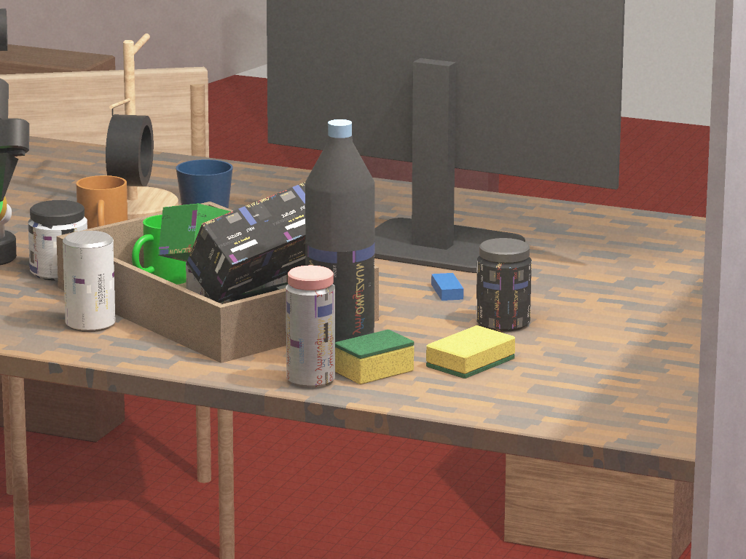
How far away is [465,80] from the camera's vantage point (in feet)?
12.67

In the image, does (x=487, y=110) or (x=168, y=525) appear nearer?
(x=487, y=110)

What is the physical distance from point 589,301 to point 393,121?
415mm

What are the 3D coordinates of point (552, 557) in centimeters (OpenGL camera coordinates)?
(33.8, -52.3, -517.2)

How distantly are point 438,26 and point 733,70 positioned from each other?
0.87 meters

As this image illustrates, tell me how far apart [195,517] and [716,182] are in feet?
7.99

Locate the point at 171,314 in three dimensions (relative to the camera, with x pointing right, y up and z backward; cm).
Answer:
(-26.2, -4.5, -357.9)

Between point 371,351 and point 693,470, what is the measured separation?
45.7 cm

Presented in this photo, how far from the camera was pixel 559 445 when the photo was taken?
128.83 inches

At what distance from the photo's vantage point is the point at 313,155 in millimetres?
7742

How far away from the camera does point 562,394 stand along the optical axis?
340.9cm

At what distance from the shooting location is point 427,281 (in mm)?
3823

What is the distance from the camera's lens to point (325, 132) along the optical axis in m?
3.98

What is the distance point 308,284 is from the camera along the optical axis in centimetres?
338.0

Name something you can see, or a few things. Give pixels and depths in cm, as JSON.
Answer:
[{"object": "jar", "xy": [503, 284], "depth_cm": 360.1}]

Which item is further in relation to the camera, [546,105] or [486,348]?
[546,105]

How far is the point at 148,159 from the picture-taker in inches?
159.07

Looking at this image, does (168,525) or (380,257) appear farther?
(168,525)
